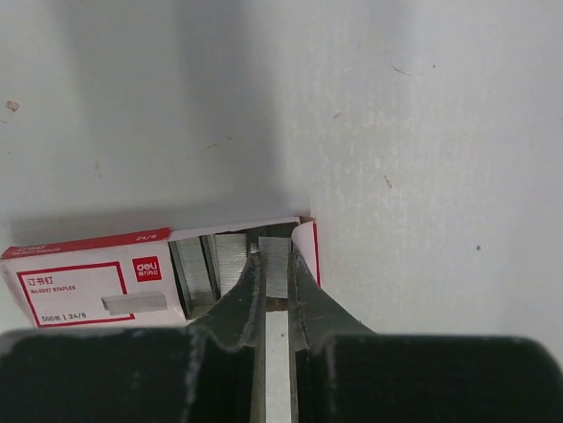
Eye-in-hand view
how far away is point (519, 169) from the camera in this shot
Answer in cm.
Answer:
14.6 cm
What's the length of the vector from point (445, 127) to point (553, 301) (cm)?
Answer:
10.0 cm
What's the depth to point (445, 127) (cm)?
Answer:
14.1 cm
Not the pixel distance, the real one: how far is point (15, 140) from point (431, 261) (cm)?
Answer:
17.4 cm
